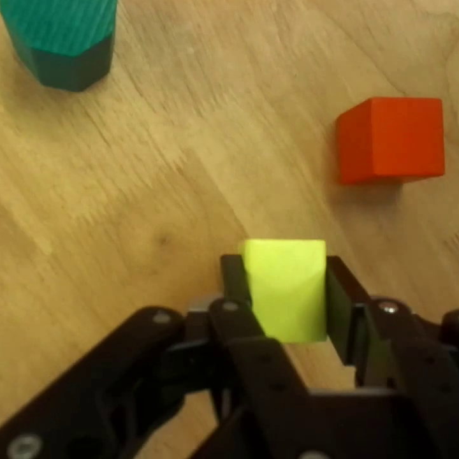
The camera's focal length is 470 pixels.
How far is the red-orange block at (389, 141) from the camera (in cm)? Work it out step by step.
Physical size ≈ 3.3 cm
Endpoints: (388, 97), (391, 180)
Size in pixels = √((391 − 388)² + (180 − 97)²) = 83 px
Distance = focal length × physical size / size in pixels = 470 × 3.3 / 83 = 18.7 cm
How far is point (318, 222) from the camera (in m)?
0.211
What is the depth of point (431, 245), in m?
0.221
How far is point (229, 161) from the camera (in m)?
0.204
